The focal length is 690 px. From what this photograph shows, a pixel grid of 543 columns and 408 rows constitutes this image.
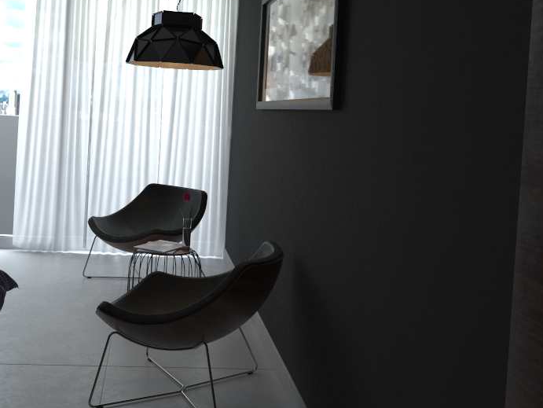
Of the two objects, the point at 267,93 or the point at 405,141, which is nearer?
the point at 405,141

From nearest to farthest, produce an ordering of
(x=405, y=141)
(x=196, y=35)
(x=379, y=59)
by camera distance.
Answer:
(x=405, y=141)
(x=379, y=59)
(x=196, y=35)

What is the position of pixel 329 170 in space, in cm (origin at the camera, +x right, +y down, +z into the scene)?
(23, -13, 276)

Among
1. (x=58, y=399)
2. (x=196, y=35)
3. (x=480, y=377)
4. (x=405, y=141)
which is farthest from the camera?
(x=196, y=35)

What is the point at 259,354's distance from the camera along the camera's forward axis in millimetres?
3893

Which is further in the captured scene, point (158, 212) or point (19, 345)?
point (158, 212)

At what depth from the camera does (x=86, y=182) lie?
19.6 feet

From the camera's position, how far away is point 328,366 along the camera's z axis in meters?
2.68

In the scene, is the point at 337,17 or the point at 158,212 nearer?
the point at 337,17

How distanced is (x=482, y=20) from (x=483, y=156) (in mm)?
298

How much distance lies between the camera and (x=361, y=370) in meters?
2.30

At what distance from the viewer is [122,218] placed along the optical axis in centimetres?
544

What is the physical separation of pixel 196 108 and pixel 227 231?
1.11m

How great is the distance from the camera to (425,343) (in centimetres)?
180

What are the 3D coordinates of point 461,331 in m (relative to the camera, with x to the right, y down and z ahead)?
(0.42, 0.28, 1.60)

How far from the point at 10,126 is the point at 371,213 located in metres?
4.56

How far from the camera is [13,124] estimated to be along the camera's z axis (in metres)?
5.93

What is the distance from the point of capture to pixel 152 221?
550 centimetres

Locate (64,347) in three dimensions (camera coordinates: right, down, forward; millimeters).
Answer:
(-1105, 761, 3749)

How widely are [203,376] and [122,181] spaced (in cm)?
291

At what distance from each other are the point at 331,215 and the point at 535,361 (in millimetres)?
1805

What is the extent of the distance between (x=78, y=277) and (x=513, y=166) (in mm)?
4340

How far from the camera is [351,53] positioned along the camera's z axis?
2498 millimetres
